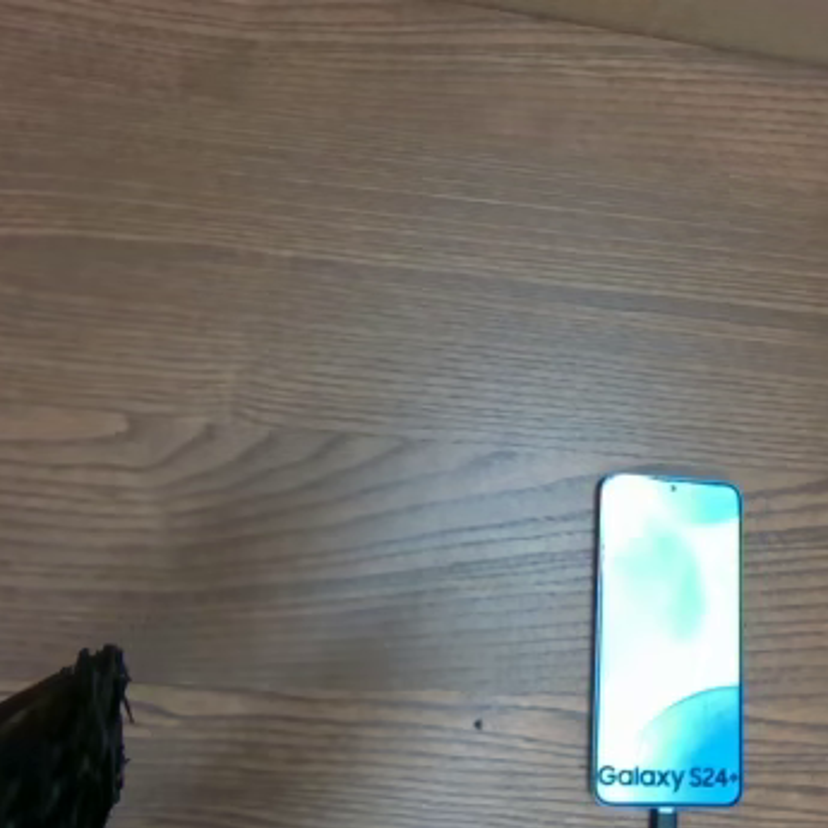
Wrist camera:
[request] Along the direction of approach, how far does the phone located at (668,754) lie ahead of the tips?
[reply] 19.5 centimeters in the pointing direction.
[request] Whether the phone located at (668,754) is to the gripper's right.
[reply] Yes
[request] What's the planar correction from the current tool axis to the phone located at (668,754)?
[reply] Go 8.0 centimeters right and 22.9 centimeters down.
